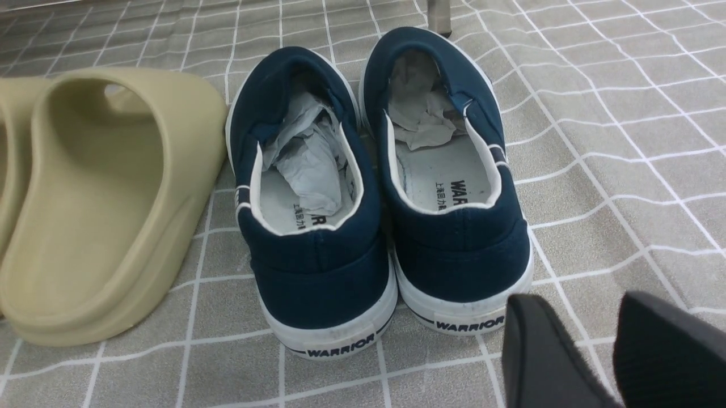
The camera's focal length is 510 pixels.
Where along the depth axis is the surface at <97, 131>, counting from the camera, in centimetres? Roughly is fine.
Roughly 37 cm
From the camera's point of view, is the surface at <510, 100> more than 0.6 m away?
Nope
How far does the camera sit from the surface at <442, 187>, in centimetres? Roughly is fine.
Roughly 31 cm
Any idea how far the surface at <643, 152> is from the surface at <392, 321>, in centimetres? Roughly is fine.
Roughly 21 cm
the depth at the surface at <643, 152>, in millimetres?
Roughly 339 mm
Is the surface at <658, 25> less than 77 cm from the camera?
Yep
